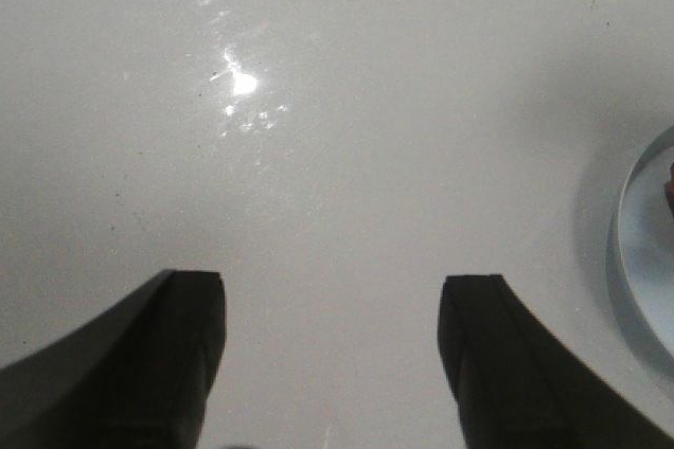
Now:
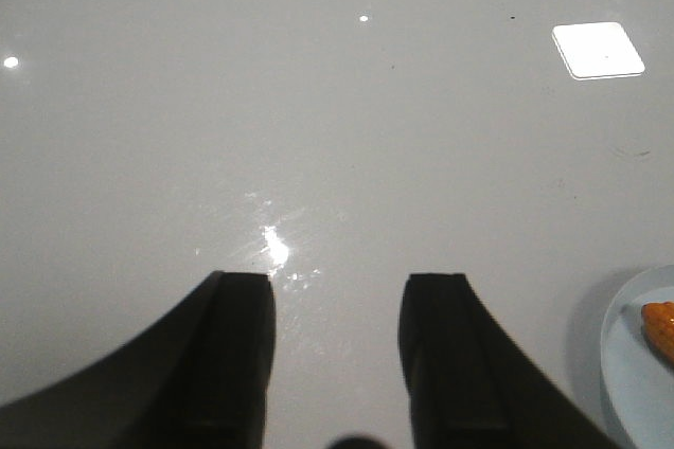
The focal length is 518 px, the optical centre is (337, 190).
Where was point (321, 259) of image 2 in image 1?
[287, 93]
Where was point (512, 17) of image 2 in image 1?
out of view
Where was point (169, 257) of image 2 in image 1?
[87, 83]
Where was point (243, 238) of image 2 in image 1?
[185, 62]
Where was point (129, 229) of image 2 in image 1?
[32, 43]
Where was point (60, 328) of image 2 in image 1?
out of view
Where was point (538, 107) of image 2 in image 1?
out of view
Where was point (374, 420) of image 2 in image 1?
[347, 284]
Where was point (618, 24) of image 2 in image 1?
out of view
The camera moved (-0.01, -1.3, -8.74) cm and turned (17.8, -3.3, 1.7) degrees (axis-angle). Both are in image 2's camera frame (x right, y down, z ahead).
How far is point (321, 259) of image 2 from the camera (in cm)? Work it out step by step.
In image 1: (287, 93)
Lens distortion: small
Corrected for the turn = (287, 93) rotated by (-17.8, 3.3, -1.7) degrees = (317, 257)
Disparity in x = 317 - 321 = -4 px, too small to triangulate
Depth ≈ 43.6 cm
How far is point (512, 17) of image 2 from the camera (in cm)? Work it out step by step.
In image 1: out of view, so can't triangulate
Depth ≈ 61.7 cm
